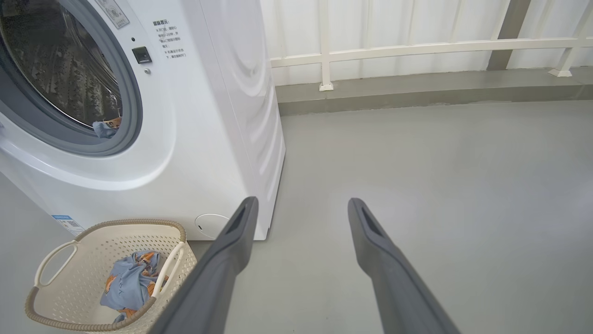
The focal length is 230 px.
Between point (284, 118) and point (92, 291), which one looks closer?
point (92, 291)

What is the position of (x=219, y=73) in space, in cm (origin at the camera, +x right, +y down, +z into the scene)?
(-11.6, -14.7, 35.1)

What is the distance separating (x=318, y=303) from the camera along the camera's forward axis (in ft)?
1.446

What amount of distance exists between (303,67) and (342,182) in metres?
0.686

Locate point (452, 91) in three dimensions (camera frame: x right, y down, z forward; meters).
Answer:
(0.663, -0.317, 0.928)

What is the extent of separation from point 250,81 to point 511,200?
0.694m

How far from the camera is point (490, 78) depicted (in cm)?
96.9

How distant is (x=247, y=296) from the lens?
475 mm

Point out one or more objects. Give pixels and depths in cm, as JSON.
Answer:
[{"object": "white railing", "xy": [416, 46], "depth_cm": 97.7}]

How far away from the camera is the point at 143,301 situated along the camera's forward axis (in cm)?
43.7

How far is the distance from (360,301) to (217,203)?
0.343 m

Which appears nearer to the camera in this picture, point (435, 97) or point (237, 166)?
point (237, 166)

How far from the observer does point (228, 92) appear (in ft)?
1.229

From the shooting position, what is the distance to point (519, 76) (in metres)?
0.946

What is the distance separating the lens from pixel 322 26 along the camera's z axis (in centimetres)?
93.8

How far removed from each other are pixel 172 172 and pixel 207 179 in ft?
0.222

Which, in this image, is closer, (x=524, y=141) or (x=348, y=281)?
(x=348, y=281)

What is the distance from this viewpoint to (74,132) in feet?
1.530
